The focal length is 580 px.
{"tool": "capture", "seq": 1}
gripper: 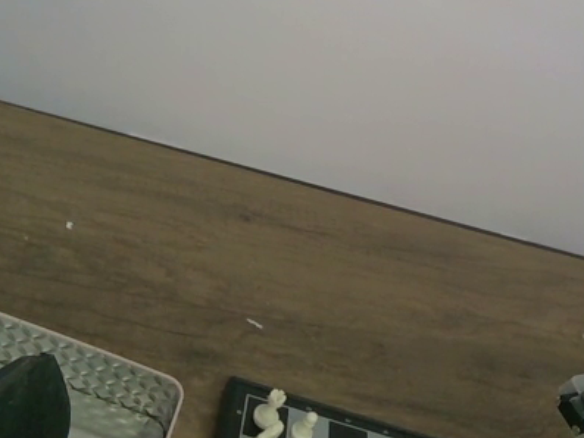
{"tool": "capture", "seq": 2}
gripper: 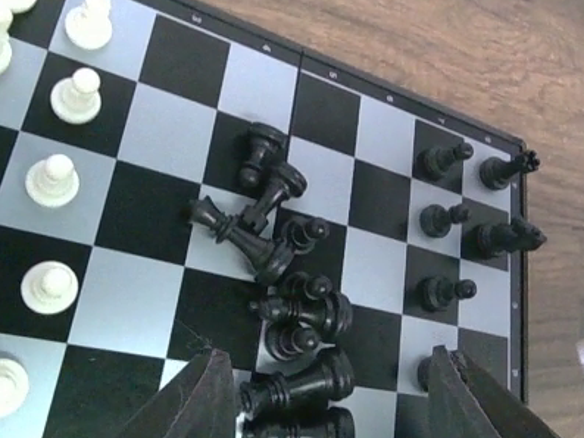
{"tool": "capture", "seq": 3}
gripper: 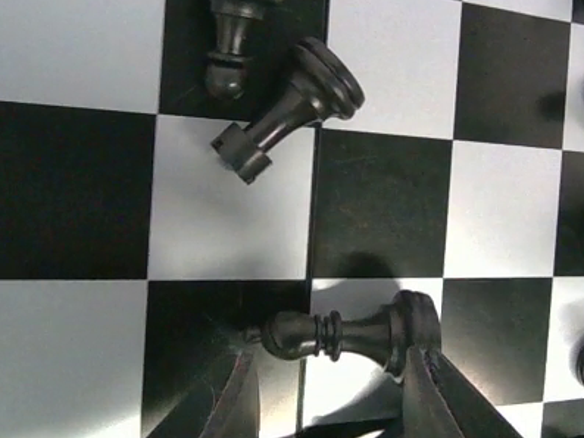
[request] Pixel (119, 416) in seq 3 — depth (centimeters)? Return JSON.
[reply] {"result_cm": 11.4}
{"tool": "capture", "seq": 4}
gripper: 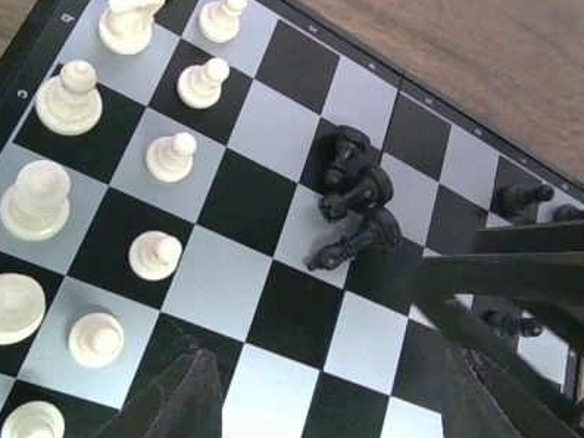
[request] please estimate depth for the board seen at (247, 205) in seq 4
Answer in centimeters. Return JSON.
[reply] {"result_cm": 21.5}
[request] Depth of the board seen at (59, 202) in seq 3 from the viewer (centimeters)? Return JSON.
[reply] {"result_cm": 10.7}
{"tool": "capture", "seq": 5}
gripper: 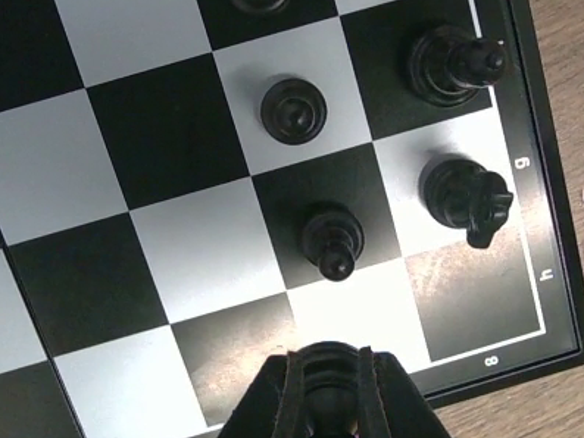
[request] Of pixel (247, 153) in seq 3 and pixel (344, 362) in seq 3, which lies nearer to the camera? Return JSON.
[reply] {"result": "pixel (247, 153) in seq 3"}
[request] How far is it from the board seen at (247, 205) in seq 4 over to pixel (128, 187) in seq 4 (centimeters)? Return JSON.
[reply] {"result_cm": 4.3}
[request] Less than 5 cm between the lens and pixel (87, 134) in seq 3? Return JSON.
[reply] {"result": false}
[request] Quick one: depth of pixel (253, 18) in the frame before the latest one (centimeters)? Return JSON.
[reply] {"result_cm": 23.0}
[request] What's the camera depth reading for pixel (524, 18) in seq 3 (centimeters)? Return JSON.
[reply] {"result_cm": 13.1}
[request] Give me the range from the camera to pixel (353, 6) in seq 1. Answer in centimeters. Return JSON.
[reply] {"result_cm": 61.0}
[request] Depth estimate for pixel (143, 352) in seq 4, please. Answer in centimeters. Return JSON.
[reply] {"result_cm": 19.1}
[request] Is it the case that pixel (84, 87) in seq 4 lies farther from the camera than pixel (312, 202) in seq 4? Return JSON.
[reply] {"result": false}
